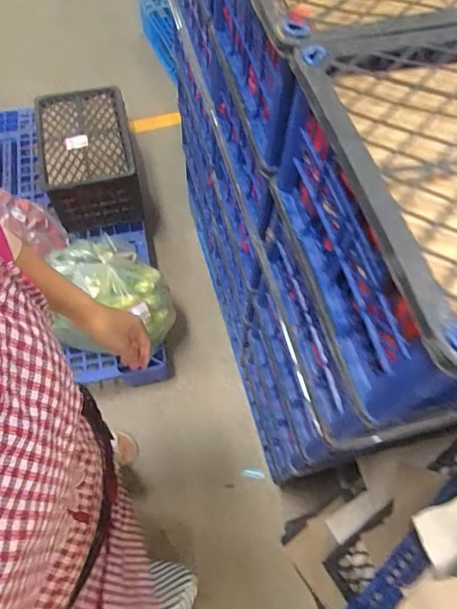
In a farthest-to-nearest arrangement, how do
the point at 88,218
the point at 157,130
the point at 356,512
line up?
the point at 157,130 > the point at 88,218 > the point at 356,512

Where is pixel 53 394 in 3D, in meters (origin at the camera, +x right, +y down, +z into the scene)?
(-0.125, 0.065, 0.316)

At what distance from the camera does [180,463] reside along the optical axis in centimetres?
136.3

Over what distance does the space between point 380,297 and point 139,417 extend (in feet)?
3.896

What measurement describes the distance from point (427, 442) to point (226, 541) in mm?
637

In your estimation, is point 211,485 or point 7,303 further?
point 211,485

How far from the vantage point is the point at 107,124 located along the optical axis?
4.908 feet

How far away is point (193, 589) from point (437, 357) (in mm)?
1123

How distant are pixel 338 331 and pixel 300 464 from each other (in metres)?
0.501

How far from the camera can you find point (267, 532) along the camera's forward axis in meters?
1.257

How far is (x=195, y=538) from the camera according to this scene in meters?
1.268

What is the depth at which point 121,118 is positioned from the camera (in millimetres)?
1505

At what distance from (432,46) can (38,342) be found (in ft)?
1.454

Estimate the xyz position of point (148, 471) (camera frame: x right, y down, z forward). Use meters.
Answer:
(-0.245, 0.513, 1.351)

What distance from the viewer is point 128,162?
141.4 cm

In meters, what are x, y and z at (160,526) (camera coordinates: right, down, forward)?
(-0.198, 0.649, 1.282)

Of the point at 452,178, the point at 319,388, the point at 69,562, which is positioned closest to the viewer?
the point at 452,178

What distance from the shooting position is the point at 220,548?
4.102ft

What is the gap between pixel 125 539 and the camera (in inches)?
27.33

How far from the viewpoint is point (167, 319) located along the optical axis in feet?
4.202

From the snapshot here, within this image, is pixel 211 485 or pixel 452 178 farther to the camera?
pixel 211 485

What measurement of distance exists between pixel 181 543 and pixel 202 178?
1.059 m

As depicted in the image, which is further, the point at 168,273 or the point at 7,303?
the point at 168,273
